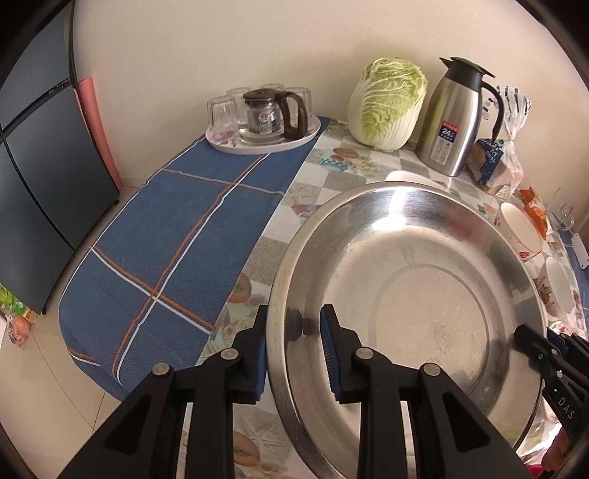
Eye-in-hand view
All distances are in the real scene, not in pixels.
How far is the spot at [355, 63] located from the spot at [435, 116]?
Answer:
About 240 millimetres.
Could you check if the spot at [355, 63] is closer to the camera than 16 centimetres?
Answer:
No.
